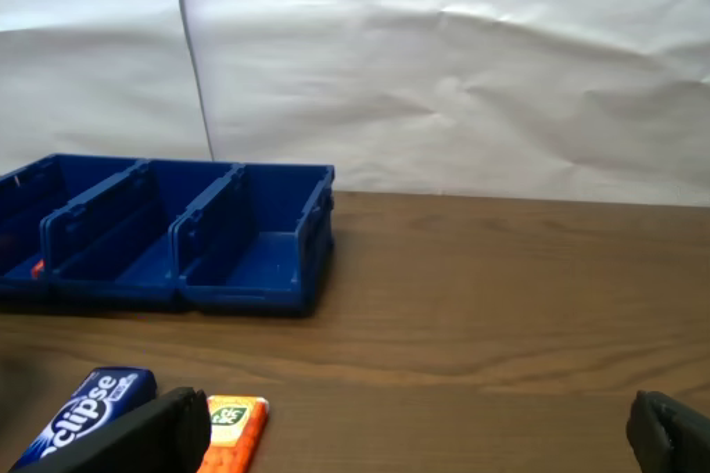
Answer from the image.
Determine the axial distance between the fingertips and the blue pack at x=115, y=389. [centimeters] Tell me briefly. Around 12.7 cm to go.
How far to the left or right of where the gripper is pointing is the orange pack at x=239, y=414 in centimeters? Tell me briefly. Maybe 11.4 cm left.
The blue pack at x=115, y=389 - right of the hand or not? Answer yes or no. no
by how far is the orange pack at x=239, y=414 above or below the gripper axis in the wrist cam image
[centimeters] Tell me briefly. Just 14.1 cm down.
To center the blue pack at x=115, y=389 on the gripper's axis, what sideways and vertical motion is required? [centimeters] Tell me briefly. Move 19.1 cm left and 12.9 cm down.
